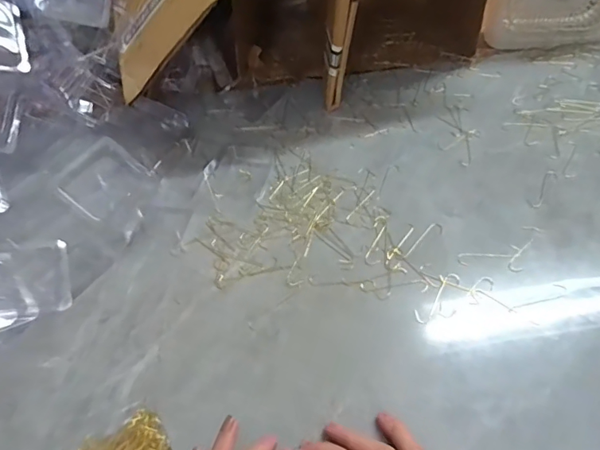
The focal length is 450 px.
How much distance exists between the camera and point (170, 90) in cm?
69.8

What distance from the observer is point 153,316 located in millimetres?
442

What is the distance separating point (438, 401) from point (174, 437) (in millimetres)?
210

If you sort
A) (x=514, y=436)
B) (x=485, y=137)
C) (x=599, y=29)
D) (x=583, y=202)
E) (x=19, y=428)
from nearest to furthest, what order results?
(x=514, y=436), (x=19, y=428), (x=583, y=202), (x=485, y=137), (x=599, y=29)

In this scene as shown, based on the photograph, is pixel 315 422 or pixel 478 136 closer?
pixel 315 422

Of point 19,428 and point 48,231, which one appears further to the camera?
point 48,231

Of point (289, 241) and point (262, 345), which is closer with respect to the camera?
point (262, 345)

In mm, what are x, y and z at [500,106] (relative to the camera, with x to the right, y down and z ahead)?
(271, -160, 605)

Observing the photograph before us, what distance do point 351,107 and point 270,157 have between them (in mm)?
144

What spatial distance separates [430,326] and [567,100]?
41.1cm

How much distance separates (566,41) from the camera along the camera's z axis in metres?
0.696

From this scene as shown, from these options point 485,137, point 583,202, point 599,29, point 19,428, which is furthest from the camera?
point 599,29

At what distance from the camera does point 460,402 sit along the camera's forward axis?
36.0 centimetres

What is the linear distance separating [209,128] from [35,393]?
1.210 ft

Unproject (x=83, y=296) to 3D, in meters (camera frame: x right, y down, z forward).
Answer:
(-0.215, 0.071, 0.460)

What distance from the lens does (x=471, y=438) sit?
1.128ft

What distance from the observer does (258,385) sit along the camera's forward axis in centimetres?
38.8

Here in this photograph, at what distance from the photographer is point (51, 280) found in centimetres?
46.4

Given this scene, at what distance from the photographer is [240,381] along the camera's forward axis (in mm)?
392

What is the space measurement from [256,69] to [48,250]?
40.7 centimetres

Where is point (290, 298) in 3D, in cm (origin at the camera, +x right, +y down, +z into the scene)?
(-0.9, 7.0, 43.6)

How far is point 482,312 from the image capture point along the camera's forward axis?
40.9cm

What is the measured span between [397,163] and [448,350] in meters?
0.242
